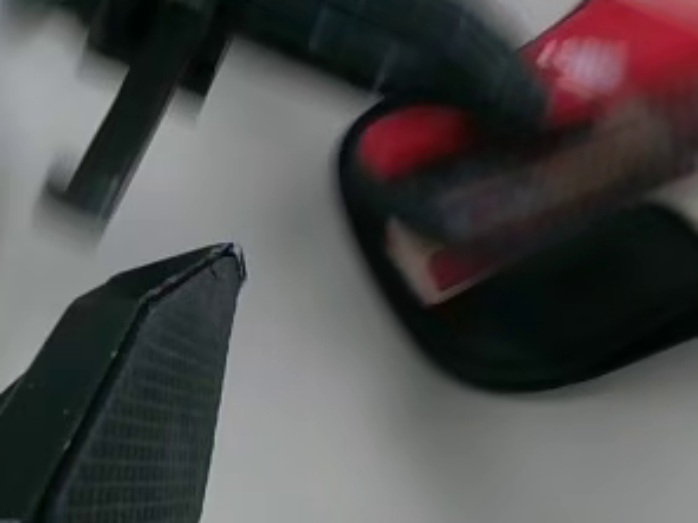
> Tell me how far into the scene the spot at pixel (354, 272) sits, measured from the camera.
Approximately 270 mm
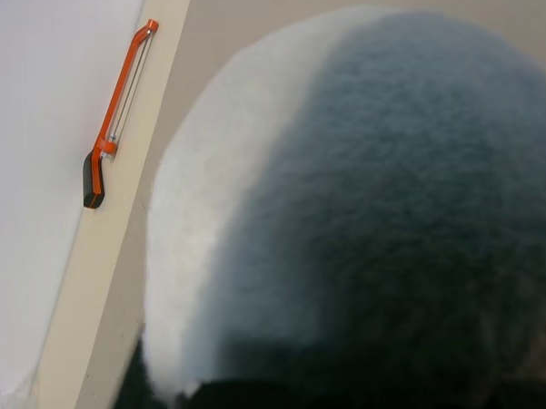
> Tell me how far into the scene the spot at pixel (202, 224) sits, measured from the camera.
Approximately 79 mm
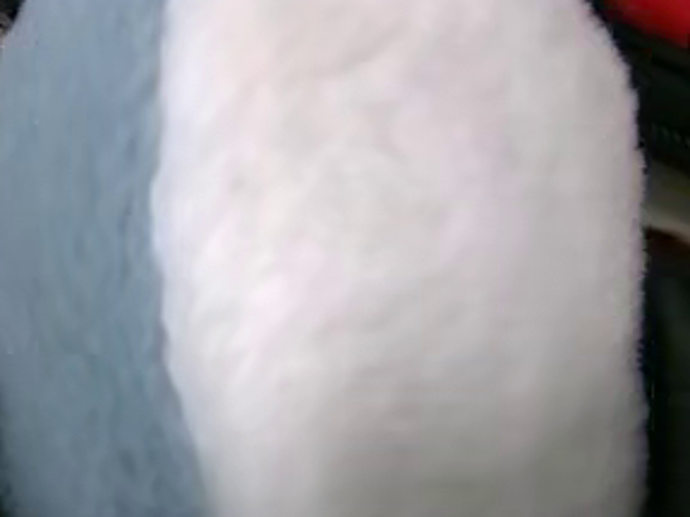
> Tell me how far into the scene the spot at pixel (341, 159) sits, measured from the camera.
Approximately 64 mm
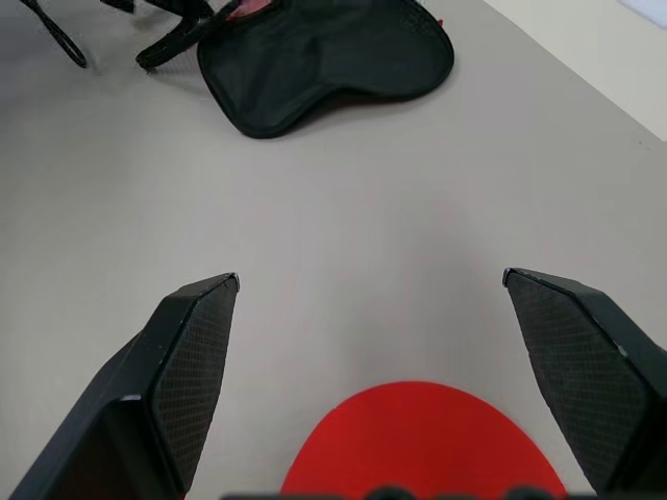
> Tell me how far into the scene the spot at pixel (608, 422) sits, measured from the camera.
Approximately 66 mm
